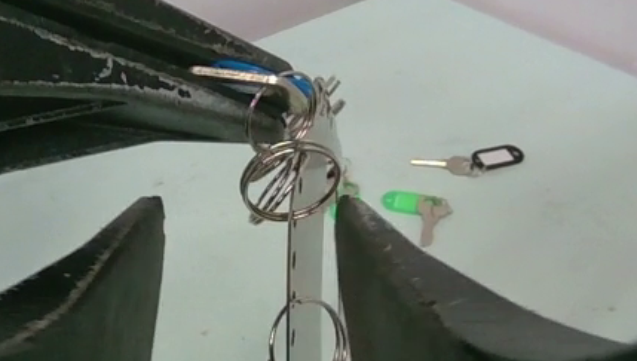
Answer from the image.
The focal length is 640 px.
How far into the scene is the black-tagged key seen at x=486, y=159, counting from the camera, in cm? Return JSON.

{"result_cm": 57.0}

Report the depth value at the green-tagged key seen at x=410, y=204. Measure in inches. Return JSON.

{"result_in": 20.9}

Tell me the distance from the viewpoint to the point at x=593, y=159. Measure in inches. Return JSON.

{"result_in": 22.5}

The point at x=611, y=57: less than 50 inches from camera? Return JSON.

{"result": true}

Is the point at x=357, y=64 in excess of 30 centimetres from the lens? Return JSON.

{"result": true}

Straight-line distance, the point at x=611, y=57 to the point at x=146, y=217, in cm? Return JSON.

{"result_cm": 67.5}

